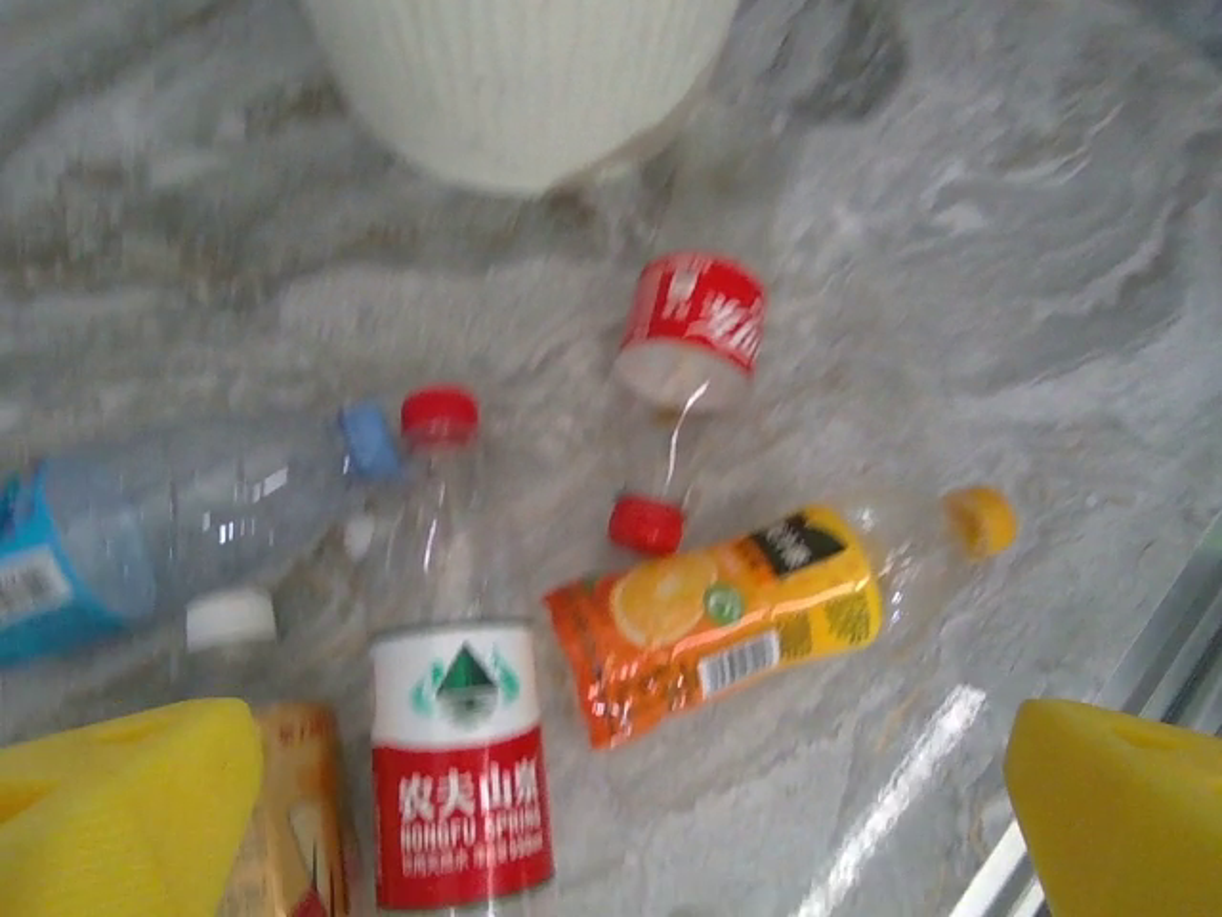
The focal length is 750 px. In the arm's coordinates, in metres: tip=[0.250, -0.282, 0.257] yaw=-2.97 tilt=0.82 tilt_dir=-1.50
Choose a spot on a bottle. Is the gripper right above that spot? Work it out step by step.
Bottle: at (461, 782)
Where the gripper would land: (574, 746)
Gap right in the image ~ -0.040 m
Gap up in the image ~ -0.011 m
Image right, in the arm's axes = (cos(yaw), sin(yaw)) = (cos(-2.97), sin(-2.97)) = (-0.985, -0.171)
Image up, in the arm's axes = (-sin(yaw), cos(yaw)) = (0.171, -0.985)
Move = gap right * image right + gap up * image up = -0.040 * (-0.985, -0.171) + (-0.011) * (0.171, -0.985) = (0.038, 0.018) m
Target = tip + move = (0.250, -0.282) + (0.038, 0.018) = (0.288, -0.264) m
Distance to move = sqrt(0.038**2 + 0.018**2) = 0.042 m
Lined up (within 0.02 m)? 0.042 >= 0.02, so no
